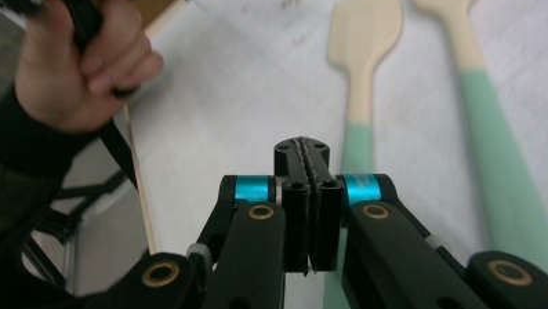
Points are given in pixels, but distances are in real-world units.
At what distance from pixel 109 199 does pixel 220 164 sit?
1.462 meters

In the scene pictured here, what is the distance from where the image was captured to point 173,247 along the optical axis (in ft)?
0.532

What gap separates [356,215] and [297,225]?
0.016m

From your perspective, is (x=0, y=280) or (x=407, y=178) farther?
(x=0, y=280)

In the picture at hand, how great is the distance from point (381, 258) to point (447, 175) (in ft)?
0.238

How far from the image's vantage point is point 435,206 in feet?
0.353

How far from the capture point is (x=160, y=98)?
26.3 cm

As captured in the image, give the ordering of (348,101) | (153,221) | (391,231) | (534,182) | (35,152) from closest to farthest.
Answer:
1. (391,231)
2. (534,182)
3. (348,101)
4. (153,221)
5. (35,152)

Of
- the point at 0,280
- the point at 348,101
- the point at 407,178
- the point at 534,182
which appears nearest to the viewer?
the point at 534,182

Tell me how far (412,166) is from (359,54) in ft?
0.246

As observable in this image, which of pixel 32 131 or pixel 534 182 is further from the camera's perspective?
pixel 32 131

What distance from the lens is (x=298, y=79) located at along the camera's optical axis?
18.1 cm

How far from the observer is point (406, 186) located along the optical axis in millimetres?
116

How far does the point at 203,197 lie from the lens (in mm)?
170

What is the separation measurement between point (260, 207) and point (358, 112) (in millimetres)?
91

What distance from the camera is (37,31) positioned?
164 mm

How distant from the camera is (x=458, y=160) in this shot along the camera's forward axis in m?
0.111

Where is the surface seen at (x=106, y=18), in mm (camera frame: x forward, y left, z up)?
(192, 109, 89)

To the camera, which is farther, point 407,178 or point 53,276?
point 53,276

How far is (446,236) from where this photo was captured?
101 mm

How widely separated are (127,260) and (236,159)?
3.826 feet

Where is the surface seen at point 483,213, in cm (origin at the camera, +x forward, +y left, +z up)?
(9.9, -6.9, -1.9)

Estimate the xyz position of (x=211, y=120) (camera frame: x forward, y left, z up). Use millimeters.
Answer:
(205, 43, 23)
